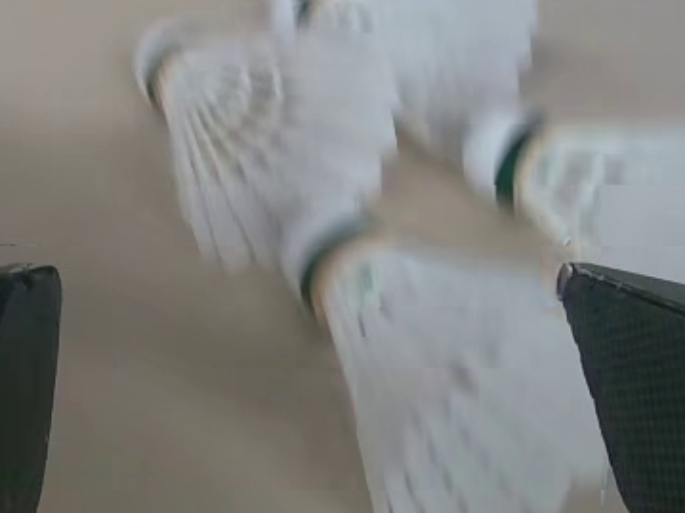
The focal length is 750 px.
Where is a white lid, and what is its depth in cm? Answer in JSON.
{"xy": [495, 128], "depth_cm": 18.8}
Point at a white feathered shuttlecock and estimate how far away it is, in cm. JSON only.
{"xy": [474, 410], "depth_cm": 15.3}
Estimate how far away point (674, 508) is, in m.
0.08
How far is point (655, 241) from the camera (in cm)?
16.1
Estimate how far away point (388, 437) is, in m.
0.15
